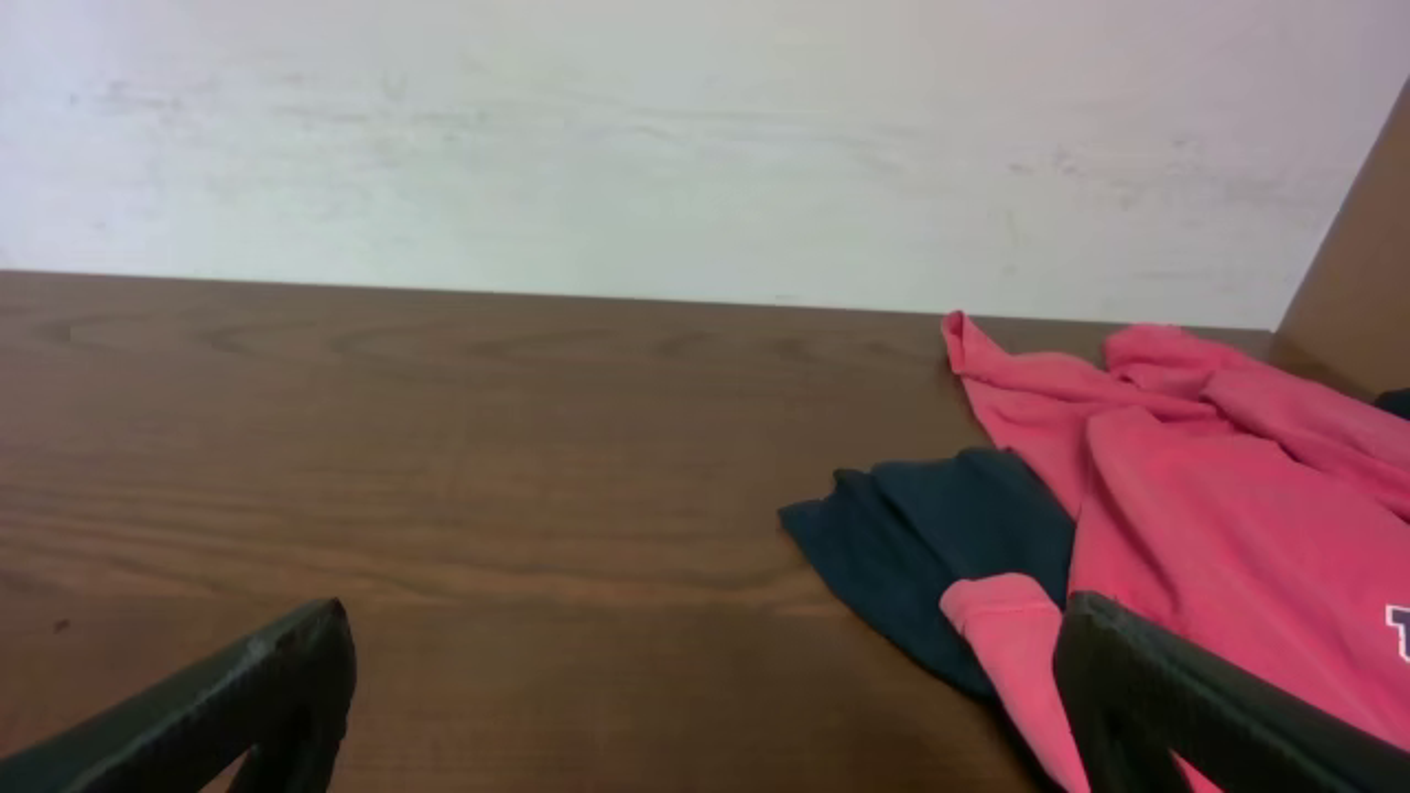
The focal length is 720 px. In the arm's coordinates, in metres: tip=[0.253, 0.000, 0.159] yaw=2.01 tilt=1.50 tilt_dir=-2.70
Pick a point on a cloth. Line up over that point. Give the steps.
Cloth: at (922, 525)
Spot straight below the gripper: below the picture
Error right in the picture ~ 0.117 m
Error up in the picture ~ 0.218 m
Picture right, in the arm's axes = (cos(yaw), sin(yaw)) = (cos(2.01), sin(2.01)) = (-0.425, 0.905)
Picture up, in the arm's axes = (-sin(yaw), cos(yaw)) = (-0.905, -0.425)
Move = error right * picture right + error up * picture up = 0.117 * (-0.425, 0.905) + 0.218 * (-0.905, -0.425) = (-0.247, 0.013) m
Goal = tip + move = (0.253, 0.000) + (-0.247, 0.013) = (0.006, 0.013) m
Length of the move = sqrt((-0.247)**2 + 0.013**2) = 0.247 m
Already lined up (within 0.02 m)? 0.247 >= 0.02, so no
